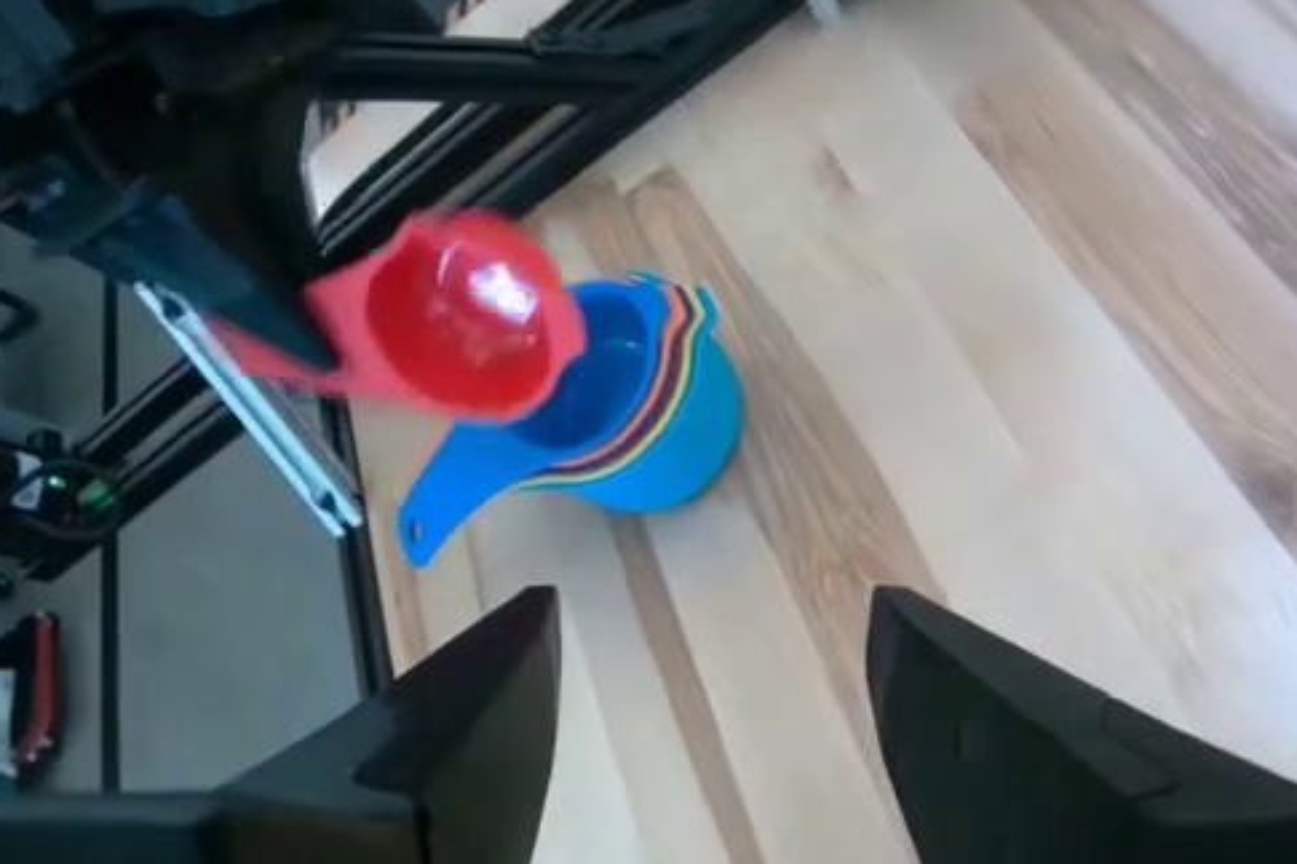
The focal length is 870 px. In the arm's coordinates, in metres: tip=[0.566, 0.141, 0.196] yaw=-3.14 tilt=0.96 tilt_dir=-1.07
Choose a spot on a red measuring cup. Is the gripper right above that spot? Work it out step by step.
Red measuring cup: at (450, 322)
Spot straight below the gripper: (1041, 777)
Error right in the picture ≈ -0.113 m
Error up in the picture ≈ 0.120 m
Picture right, in the arm's axes = (cos(yaw), sin(yaw)) = (cos(-3.14), sin(-3.14)) = (-1.000, -0.002)
Picture up, in the arm's axes = (-sin(yaw), cos(yaw)) = (0.002, -1.000)
Move = error right * picture right + error up * picture up = -0.113 * (-1.000, -0.002) + 0.120 * (0.002, -1.000) = (0.113, -0.120) m
Goal = tip + move = (0.566, 0.141) + (0.113, -0.120) = (0.679, 0.021) m
Length of the move = sqrt(0.113^2 + (-0.120)^2) = 0.165 m
Lined up (within 0.02 m)? 0.165 >= 0.02, so no
